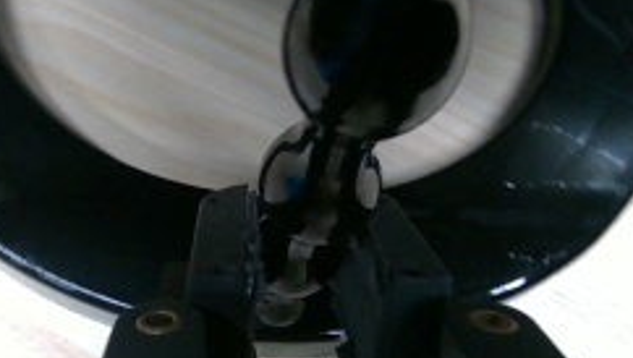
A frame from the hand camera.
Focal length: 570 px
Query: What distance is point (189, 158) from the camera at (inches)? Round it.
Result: That's 6 inches.
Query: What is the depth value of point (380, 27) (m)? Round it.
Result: 0.07 metres.
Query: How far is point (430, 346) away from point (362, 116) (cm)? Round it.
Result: About 3 centimetres, straight-line.
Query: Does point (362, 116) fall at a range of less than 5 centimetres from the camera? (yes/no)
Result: No
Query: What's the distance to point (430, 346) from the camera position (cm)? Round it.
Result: Looks like 8 centimetres.
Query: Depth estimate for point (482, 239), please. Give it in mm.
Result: Roughly 156 millimetres.
